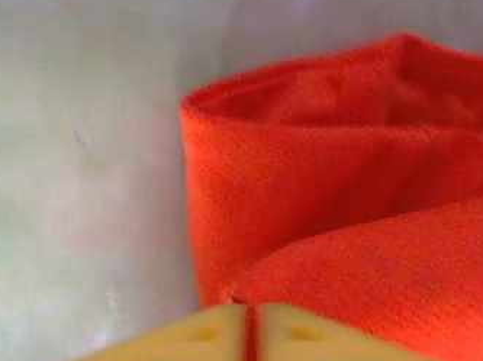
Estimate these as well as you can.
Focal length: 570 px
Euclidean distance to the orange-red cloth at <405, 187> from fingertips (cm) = 7.0
